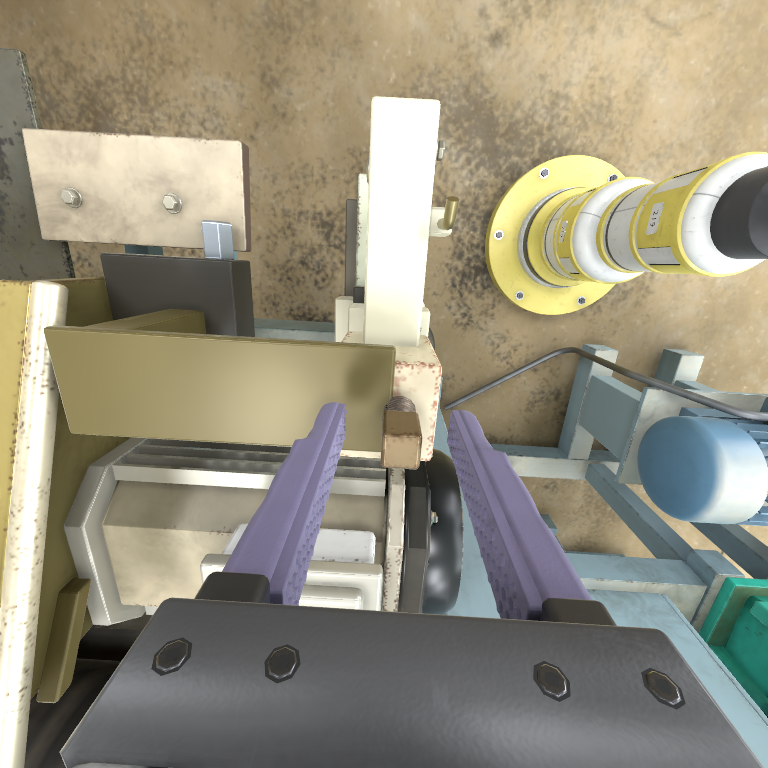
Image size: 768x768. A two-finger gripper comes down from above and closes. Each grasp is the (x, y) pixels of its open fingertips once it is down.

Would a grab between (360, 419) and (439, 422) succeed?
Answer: Yes

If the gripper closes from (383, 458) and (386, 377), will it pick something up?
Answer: Yes

